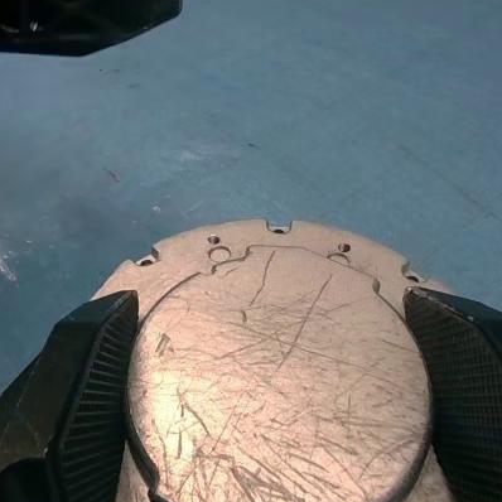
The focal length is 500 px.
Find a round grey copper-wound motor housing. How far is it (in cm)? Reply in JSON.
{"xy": [280, 418], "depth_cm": 8.3}
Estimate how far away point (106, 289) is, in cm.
11.2
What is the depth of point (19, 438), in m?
0.061
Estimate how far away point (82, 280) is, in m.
0.163
